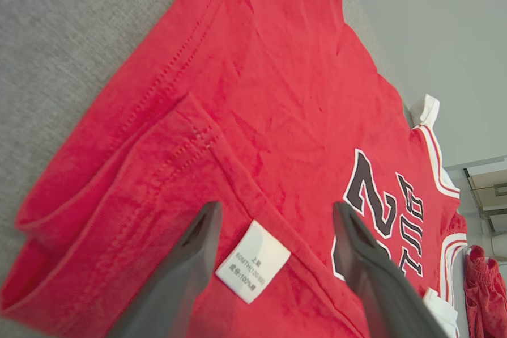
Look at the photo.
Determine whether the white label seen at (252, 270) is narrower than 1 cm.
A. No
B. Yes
A
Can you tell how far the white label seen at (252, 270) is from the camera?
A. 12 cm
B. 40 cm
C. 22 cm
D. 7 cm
A
